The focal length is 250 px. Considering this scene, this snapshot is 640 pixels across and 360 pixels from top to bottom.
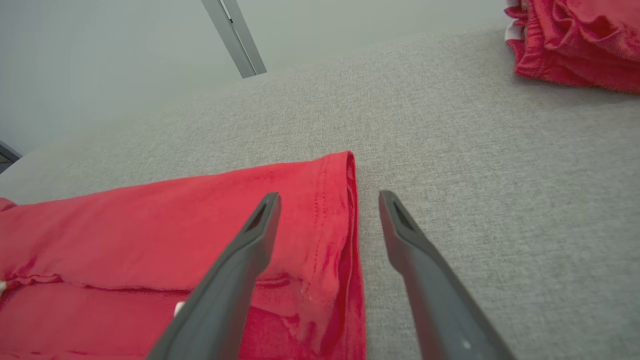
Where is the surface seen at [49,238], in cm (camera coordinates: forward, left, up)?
(19.7, 22.8, -4.9)

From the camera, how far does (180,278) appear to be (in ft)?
0.463

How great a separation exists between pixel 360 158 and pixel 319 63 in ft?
0.681

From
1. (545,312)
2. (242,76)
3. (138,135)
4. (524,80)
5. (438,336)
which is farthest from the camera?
(242,76)

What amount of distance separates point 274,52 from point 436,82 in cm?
54.5

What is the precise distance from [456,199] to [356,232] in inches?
2.30

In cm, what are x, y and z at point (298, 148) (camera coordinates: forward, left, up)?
(20.1, 1.8, 2.6)

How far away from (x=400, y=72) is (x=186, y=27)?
0.609m

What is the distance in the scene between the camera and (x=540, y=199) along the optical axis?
4.90 inches

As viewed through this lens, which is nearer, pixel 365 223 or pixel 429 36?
pixel 365 223

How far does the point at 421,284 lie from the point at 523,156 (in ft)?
0.409

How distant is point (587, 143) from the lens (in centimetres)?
13.8

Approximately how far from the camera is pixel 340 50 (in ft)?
2.086

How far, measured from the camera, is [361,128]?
0.197m

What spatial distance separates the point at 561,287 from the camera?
10.0 cm

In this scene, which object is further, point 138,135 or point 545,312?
point 138,135

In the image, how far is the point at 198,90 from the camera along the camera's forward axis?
718 millimetres

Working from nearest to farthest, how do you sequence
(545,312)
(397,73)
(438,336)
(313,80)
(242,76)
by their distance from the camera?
(438,336) < (545,312) < (397,73) < (313,80) < (242,76)

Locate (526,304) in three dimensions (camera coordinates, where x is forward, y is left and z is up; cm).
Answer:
(10.0, -8.6, -5.2)

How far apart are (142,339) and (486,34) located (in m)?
0.386

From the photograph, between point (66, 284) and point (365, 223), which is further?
point (66, 284)

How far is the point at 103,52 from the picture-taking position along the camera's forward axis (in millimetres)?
637

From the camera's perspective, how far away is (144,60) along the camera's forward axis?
65.6 cm
